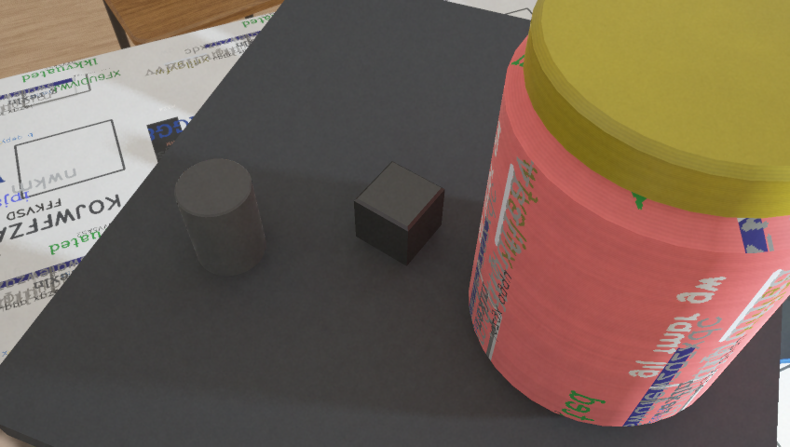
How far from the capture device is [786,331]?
72.9 centimetres

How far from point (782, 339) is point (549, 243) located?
677mm

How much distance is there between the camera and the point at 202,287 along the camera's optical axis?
249 mm

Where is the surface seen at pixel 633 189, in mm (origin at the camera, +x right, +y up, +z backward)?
(48, 7, -139)

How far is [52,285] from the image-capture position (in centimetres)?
76.5

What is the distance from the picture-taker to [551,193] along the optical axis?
153 millimetres

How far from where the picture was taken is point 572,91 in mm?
140

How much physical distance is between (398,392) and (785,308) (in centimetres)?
66.6

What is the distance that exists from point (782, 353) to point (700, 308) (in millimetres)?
655

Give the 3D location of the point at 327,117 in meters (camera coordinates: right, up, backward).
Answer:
(-0.029, 0.046, -0.302)

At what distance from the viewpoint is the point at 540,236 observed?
165mm

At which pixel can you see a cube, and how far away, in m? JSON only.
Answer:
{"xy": [399, 212], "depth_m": 0.241}

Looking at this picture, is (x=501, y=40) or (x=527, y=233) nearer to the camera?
(x=527, y=233)

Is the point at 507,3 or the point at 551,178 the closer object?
the point at 551,178

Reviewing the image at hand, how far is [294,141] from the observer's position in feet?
0.963

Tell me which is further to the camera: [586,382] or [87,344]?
[87,344]

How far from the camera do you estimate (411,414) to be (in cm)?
22.1

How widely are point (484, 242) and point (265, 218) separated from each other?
3.98 inches
